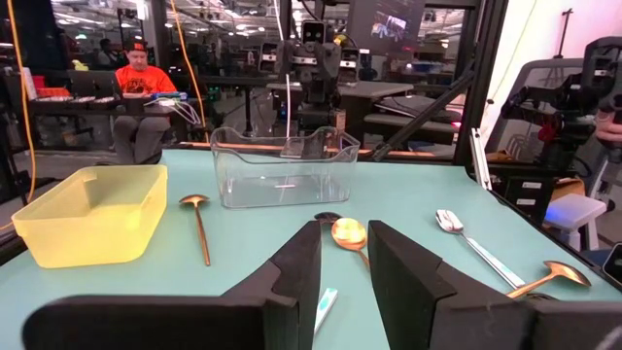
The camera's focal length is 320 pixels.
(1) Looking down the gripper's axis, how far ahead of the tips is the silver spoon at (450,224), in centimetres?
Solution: 33.6 cm
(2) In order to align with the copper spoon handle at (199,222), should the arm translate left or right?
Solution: left
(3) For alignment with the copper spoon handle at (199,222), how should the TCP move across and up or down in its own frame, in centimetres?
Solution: left by 18.0 cm / down by 16.3 cm
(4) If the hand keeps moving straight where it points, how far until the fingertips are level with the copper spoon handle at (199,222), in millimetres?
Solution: 317 mm
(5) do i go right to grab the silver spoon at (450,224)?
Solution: yes
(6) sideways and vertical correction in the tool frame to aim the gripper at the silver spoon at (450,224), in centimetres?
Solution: right by 20.0 cm / down by 17.6 cm
